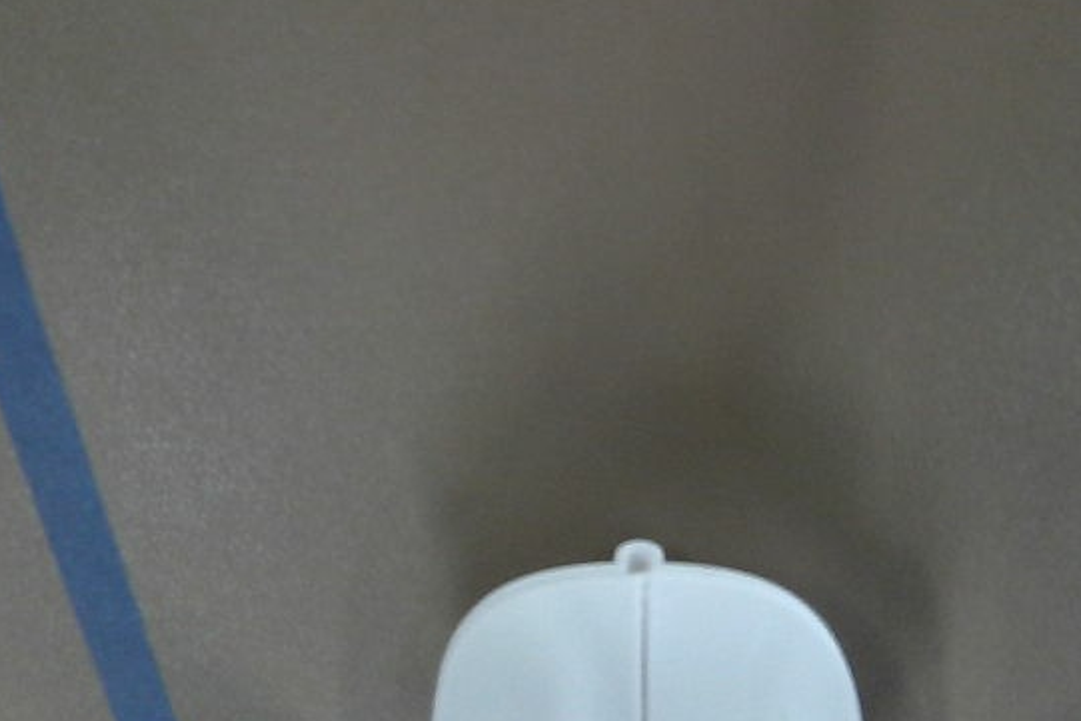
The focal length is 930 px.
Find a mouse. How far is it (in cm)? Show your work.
Position in the image: (634, 702)
Opposite edges: (436, 696), (856, 696)
Span in the image = 856 − 436 = 420 px
True span ≈ 5.9 cm
Depth = focal length × true span ÷ span in the image = 930 × 5.9 ÷ 420 = 13.1 cm
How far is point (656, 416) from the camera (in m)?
0.126
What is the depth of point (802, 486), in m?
0.129
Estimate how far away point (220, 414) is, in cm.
13.0
